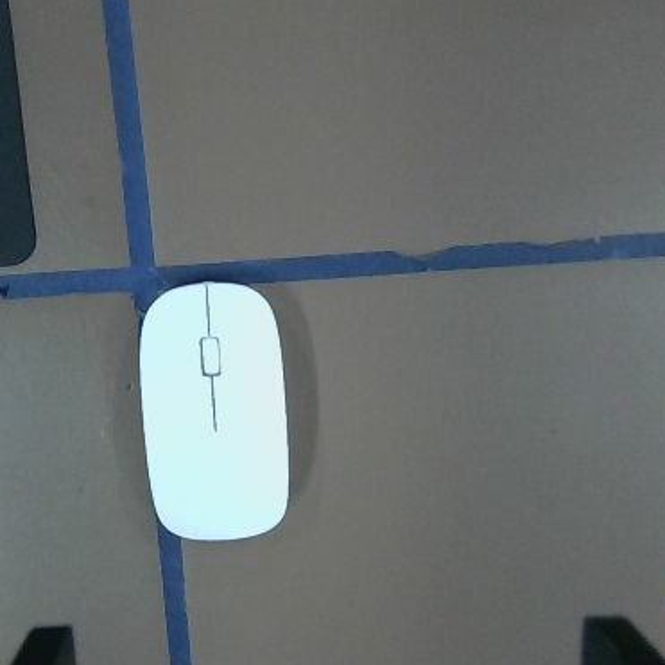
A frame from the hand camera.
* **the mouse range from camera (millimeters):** 345
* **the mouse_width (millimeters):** 59
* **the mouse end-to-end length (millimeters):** 115
